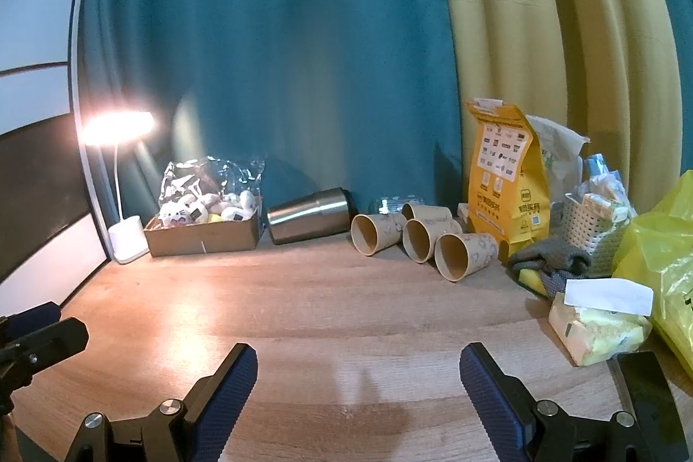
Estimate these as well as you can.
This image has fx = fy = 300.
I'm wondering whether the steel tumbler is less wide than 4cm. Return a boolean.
false
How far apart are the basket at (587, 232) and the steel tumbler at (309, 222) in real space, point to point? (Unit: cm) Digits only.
47.9
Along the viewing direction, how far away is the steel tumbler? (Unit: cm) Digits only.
55.2
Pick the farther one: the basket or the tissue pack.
basket
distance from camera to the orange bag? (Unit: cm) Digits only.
40.9
